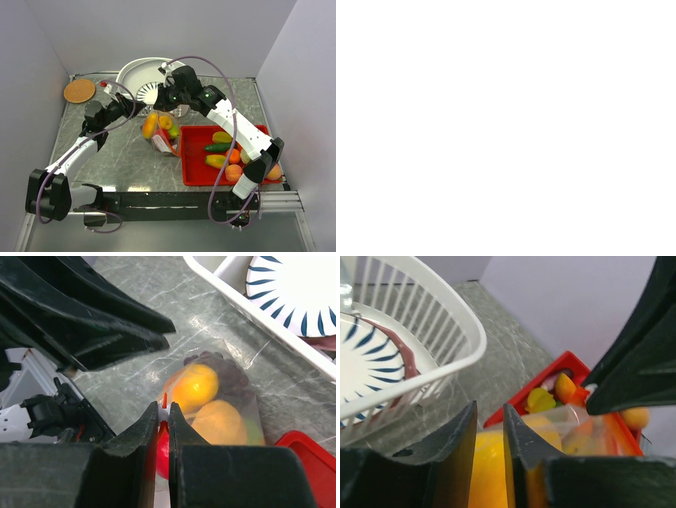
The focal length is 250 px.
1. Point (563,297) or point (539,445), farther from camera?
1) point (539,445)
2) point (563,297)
2)
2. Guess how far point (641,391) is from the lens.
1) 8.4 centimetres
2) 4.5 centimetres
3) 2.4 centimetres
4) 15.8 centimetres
4)
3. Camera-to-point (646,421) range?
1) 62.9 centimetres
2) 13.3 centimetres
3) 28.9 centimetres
1)
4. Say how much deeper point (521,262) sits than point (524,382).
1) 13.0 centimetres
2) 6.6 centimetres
1)
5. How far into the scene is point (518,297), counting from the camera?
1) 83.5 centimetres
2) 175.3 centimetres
1)
